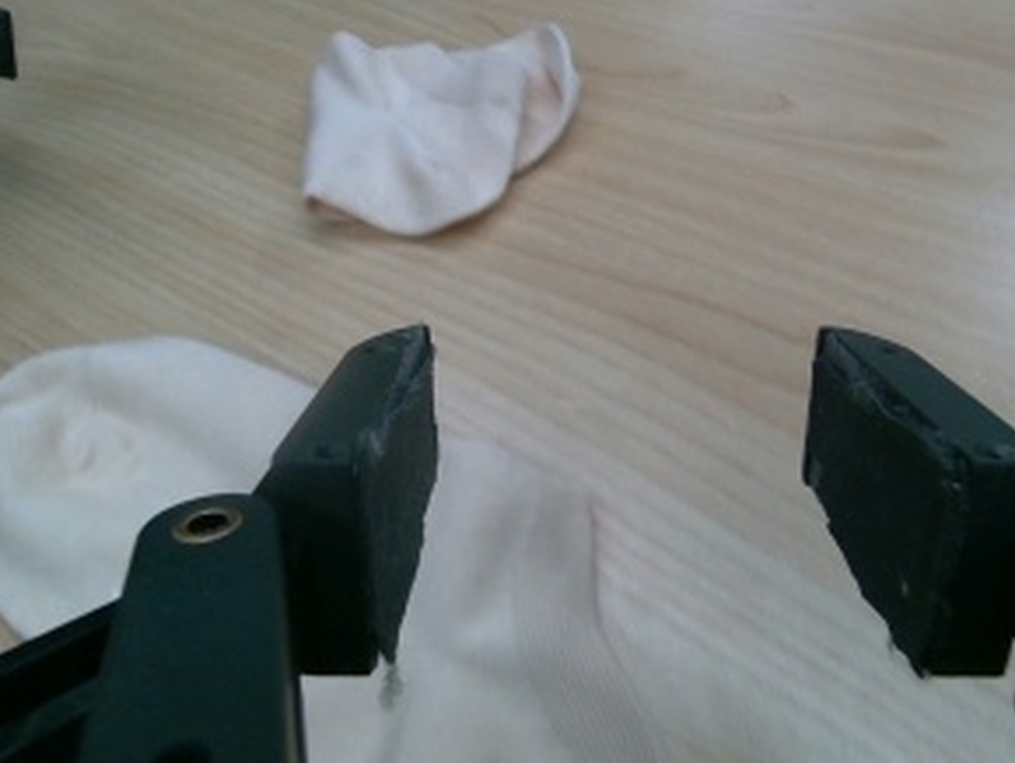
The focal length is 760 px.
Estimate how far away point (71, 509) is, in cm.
18.6
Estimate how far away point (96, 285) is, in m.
0.24
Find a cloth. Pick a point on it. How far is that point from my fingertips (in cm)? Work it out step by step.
Where the fingertips would meet: pixel (622, 386), depth: about 11.2 cm
Cloth: pixel (435, 120), depth: about 25.5 cm
Ahead = object depth - fingertip depth = 25.5 - 11.2 = 14.3 cm
Right of the fingertips: about -5.1 cm
Down from the fingertips: about -8.1 cm
Distance = sqrt(ahead^2 + right^2 + down^2) = sqrt(14.3^2 + (-5.1)^2 + (-8.1)^2) = 17.2 cm
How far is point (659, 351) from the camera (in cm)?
20.0
